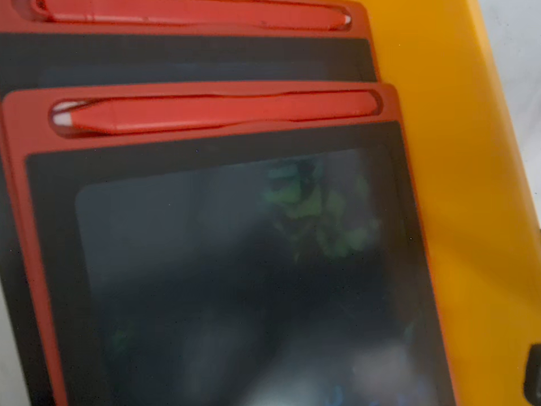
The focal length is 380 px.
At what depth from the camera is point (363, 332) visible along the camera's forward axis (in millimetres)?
133

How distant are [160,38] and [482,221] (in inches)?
4.97

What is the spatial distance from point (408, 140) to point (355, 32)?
0.150ft

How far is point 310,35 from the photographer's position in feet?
0.471

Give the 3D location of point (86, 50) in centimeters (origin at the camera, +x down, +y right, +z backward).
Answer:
(-3.9, -5.0, -10.2)

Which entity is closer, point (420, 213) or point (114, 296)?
point (114, 296)

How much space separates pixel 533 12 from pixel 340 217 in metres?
0.309

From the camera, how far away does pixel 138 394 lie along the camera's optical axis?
0.309ft

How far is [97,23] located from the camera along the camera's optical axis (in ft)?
0.349

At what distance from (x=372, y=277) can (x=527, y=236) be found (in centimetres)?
5.4

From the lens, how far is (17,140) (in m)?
0.087

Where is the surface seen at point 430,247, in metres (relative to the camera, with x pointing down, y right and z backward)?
(0.017, 0.065, -0.159)

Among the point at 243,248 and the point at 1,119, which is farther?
the point at 243,248

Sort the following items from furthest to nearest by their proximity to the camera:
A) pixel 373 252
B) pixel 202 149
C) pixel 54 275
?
pixel 373 252 → pixel 202 149 → pixel 54 275

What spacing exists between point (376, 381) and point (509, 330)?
54 mm

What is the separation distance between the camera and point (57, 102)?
9.4 centimetres

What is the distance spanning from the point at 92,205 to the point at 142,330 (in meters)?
0.033

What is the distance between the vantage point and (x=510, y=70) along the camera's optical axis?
0.968 feet

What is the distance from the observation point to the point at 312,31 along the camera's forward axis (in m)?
0.145

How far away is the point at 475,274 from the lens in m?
0.149

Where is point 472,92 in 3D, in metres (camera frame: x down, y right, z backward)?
(-0.036, 0.071, -0.140)

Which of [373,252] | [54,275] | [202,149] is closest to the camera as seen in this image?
[54,275]
